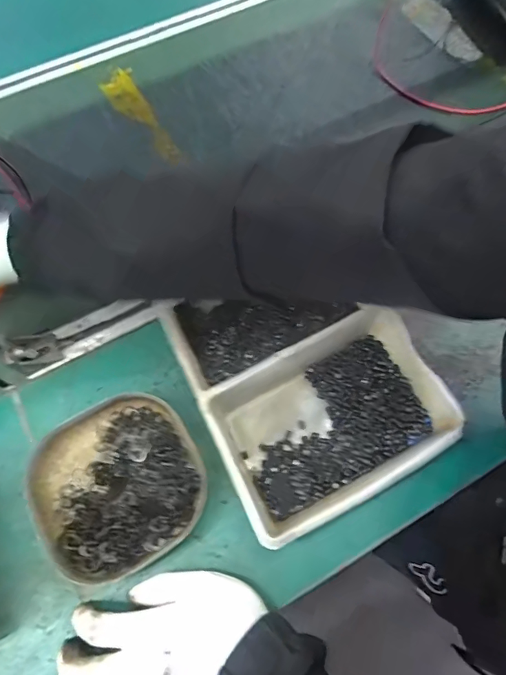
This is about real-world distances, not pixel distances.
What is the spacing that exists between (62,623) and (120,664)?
7.4 cm

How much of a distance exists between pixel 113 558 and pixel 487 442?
0.354 meters

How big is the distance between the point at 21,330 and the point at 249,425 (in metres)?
0.322

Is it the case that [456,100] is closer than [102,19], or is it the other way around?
[456,100]

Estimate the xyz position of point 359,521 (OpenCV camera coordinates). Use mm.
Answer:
(98, 168, 397)

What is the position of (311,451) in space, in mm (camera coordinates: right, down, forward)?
(56, 107, 409)

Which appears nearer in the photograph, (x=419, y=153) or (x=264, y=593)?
(x=419, y=153)

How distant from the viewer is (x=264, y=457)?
1.361ft

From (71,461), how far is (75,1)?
0.873m

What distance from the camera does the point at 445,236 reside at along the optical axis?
0.228m

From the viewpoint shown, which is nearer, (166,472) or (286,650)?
(286,650)

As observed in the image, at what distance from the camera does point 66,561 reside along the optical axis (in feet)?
1.244

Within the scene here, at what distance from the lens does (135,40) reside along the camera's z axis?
63.8 cm

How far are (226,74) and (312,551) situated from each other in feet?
2.127

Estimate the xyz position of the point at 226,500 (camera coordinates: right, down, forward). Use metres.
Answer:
(-0.023, 0.152, 0.408)

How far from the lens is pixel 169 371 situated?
452mm

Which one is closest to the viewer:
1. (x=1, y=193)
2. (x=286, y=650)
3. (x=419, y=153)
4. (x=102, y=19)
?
(x=419, y=153)

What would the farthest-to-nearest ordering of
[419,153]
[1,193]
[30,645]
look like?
[1,193]
[30,645]
[419,153]

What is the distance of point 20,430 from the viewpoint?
1.459 ft

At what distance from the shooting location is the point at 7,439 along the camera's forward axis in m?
0.442

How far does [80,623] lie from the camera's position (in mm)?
352

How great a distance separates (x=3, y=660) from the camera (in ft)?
1.211

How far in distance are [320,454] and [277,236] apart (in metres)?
0.223
